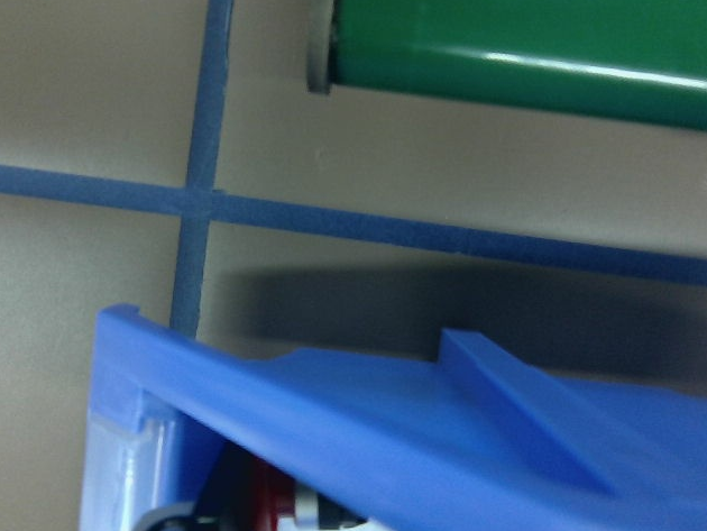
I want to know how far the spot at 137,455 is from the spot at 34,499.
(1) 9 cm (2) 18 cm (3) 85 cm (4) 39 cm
1

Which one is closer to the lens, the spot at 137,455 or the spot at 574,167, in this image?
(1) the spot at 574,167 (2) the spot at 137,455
2

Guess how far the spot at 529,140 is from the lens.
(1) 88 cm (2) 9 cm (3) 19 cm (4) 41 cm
3

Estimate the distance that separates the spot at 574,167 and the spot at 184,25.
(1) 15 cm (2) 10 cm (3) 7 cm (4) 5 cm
1

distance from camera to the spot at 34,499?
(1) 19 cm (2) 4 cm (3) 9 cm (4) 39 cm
1

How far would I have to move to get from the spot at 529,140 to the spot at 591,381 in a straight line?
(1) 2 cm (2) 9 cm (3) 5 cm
2

